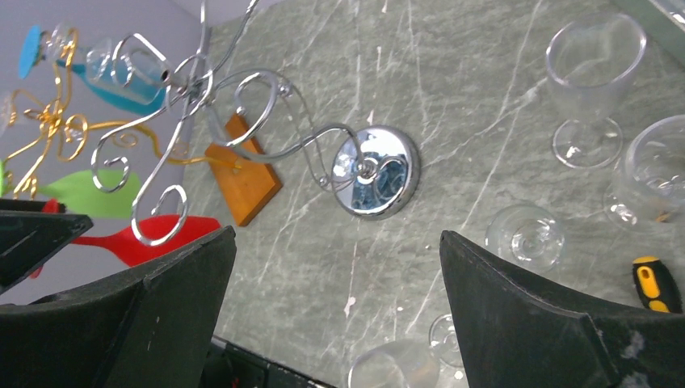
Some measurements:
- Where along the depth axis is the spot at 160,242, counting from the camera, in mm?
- 384 mm
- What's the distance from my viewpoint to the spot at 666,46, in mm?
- 368 mm
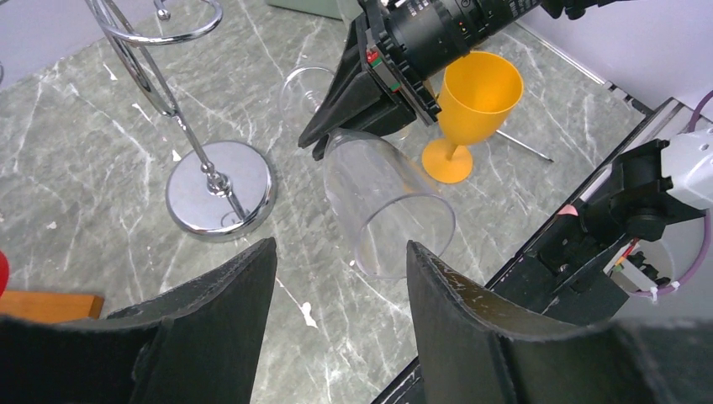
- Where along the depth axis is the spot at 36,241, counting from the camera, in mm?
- 465 mm
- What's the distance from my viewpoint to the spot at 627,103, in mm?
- 589 mm
